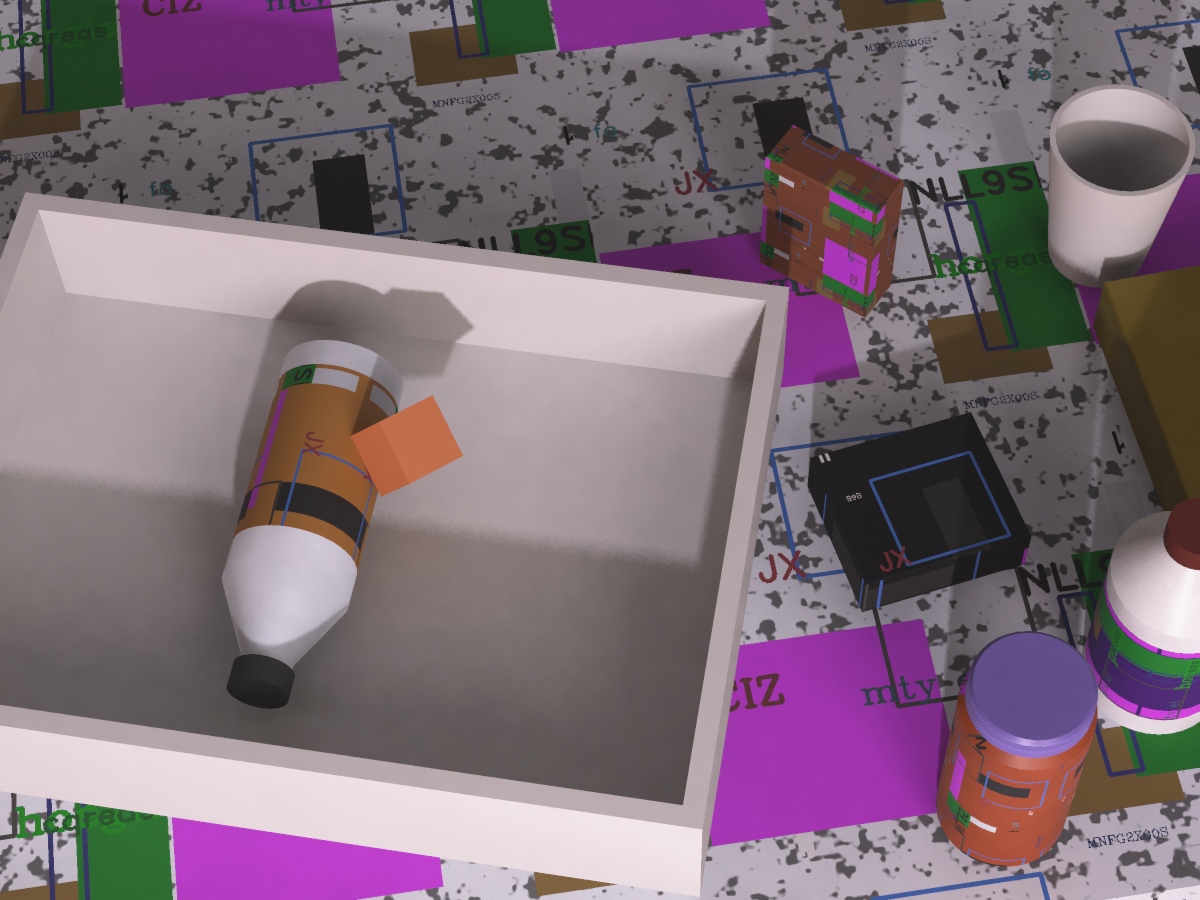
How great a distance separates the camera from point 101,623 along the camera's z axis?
1.251 metres

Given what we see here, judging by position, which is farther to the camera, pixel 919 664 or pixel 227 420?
pixel 227 420

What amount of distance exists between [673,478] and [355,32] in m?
0.360

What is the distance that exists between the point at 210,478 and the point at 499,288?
17.8 cm

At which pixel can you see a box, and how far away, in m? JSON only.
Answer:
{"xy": [917, 511], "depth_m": 1.247}

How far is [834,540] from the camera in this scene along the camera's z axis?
1263 millimetres

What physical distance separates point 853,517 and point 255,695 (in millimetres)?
305

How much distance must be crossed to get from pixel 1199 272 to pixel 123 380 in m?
0.567

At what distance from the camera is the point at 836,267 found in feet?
4.354

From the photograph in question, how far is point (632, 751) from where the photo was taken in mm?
1207

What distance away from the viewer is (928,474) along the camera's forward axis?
125.8 centimetres

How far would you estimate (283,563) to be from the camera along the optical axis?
1.195 metres

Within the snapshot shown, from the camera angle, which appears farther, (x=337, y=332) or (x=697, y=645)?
(x=337, y=332)

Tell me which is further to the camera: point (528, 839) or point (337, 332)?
point (337, 332)

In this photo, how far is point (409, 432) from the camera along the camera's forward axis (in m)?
1.218

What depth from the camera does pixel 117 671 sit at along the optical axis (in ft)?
4.054

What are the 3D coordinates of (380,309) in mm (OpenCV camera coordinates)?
(-116, -74, 1325)

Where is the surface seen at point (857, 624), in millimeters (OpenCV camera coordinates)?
(128, 86, 1245)

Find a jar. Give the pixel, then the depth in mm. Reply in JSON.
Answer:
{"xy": [1017, 748], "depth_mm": 1072}
